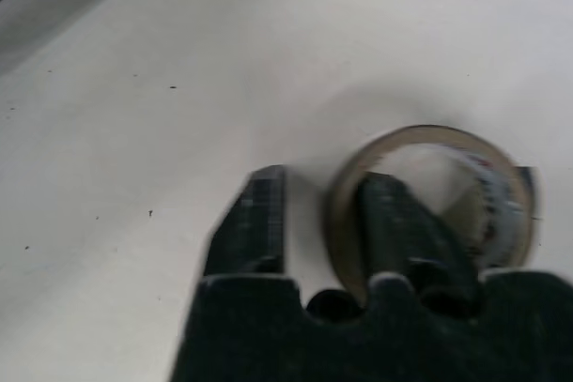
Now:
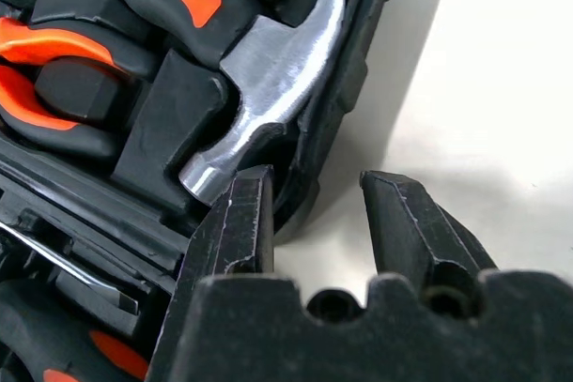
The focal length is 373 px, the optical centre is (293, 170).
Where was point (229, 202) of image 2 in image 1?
on the gripper
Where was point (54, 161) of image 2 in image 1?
out of view
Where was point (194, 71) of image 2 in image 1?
out of view
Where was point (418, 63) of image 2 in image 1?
out of view
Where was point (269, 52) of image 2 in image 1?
out of view
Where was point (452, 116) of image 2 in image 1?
out of view
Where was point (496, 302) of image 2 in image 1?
on the gripper
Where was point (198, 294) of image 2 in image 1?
on the gripper
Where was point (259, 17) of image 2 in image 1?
out of view
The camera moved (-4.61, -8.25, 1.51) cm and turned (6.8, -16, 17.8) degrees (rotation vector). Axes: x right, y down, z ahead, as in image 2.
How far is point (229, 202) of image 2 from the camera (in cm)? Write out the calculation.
Same point in image 1: it moves with the camera, so can't triangulate
Depth by eye ≈ 9.2 cm
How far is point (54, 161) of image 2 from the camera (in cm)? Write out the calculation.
Same point in image 1: out of view, so can't triangulate
Depth by eye ≈ 13.9 cm
